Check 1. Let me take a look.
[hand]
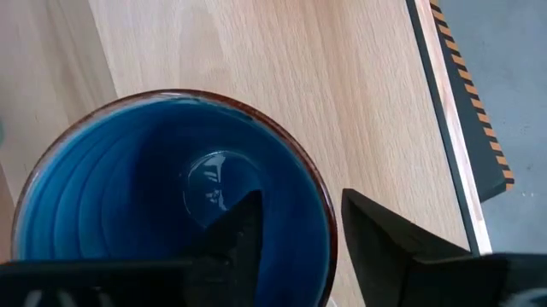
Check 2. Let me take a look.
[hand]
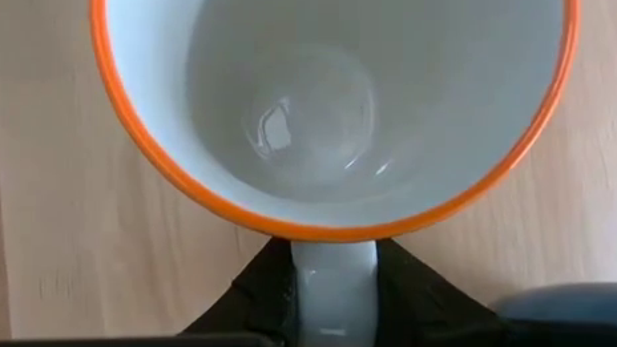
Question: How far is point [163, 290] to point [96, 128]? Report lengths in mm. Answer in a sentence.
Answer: I get 91 millimetres.

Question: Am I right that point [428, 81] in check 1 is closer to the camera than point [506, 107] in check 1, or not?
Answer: Yes.

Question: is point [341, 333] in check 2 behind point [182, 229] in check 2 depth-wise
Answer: No.

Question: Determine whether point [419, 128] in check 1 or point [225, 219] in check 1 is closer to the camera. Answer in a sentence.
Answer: Point [225, 219] in check 1 is closest.

